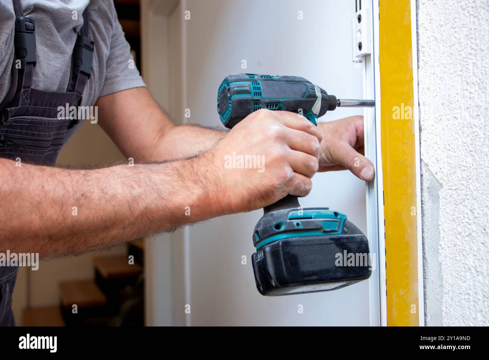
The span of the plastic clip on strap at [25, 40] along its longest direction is 6.8 centimetres.
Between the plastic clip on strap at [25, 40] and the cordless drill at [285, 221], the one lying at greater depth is the plastic clip on strap.
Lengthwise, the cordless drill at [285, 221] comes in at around 23.9 centimetres.
